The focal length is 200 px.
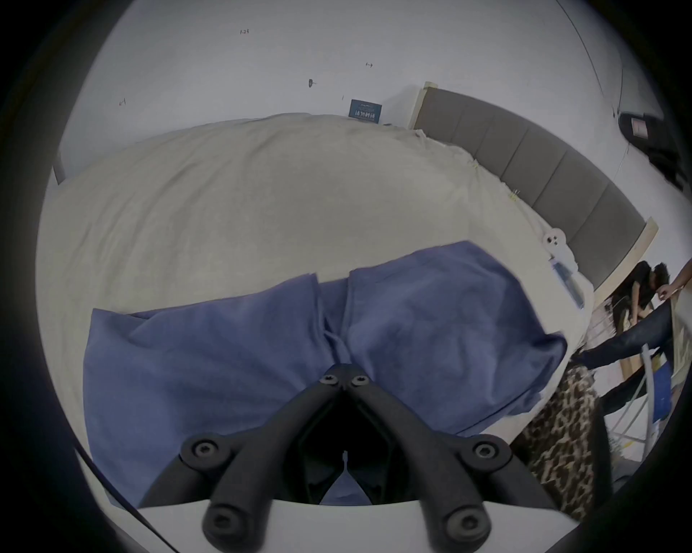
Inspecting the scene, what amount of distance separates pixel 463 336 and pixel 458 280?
5.9cm

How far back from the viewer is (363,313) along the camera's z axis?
0.156m

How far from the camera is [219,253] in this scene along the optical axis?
176 millimetres

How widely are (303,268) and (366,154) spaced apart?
0.363 metres

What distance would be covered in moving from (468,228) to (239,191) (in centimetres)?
35.8

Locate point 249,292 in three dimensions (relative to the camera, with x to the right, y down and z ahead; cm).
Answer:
(-8.2, 1.3, 16.0)

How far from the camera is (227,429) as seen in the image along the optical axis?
95mm

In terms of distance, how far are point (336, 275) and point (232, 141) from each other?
1.506 ft

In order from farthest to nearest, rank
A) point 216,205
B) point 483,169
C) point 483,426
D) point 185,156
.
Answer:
1. point 483,169
2. point 185,156
3. point 216,205
4. point 483,426

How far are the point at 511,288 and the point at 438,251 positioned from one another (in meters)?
0.098

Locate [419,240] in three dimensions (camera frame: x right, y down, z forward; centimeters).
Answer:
(9.3, -4.7, 24.8)

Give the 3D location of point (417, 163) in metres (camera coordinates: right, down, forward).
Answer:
(0.179, -0.289, 0.447)

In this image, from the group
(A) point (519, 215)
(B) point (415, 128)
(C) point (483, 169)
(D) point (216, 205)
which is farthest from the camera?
(B) point (415, 128)

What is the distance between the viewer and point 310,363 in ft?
0.422

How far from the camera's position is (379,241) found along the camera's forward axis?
231 mm

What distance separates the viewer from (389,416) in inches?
2.46

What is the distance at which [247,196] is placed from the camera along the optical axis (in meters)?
0.235

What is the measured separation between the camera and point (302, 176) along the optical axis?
290mm

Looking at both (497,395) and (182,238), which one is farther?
(182,238)

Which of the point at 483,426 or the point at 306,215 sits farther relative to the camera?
the point at 306,215

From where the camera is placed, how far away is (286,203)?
0.240 meters

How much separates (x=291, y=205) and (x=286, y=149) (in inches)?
8.32

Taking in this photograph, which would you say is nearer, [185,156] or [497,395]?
[497,395]
